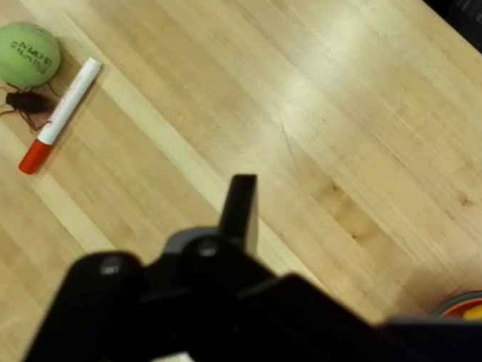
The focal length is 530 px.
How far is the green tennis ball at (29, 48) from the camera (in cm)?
50.6
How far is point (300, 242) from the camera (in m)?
0.51
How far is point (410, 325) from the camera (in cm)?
9.5
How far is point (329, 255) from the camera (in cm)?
50.8
